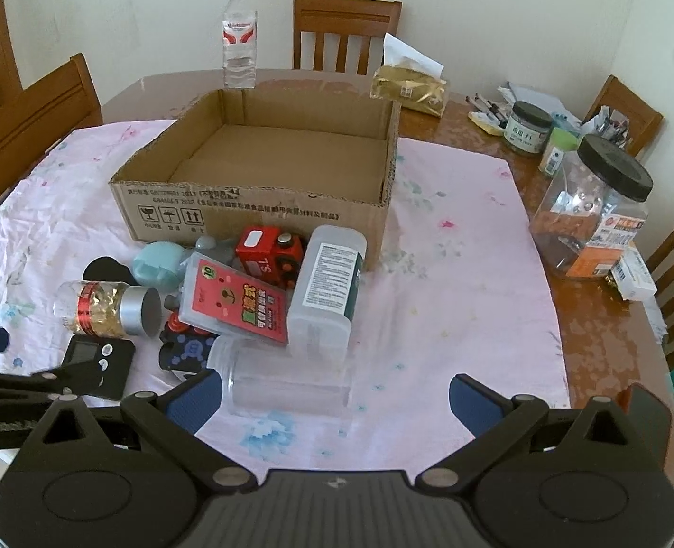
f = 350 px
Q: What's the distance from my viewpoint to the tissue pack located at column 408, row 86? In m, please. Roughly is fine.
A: 0.54
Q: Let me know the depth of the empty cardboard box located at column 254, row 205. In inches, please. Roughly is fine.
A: 11
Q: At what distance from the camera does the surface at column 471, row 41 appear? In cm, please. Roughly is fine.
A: 107
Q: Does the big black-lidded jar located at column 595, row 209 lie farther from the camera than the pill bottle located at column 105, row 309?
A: yes
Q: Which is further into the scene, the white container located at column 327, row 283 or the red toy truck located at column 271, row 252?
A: red toy truck
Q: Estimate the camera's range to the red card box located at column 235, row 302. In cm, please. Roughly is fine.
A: 24
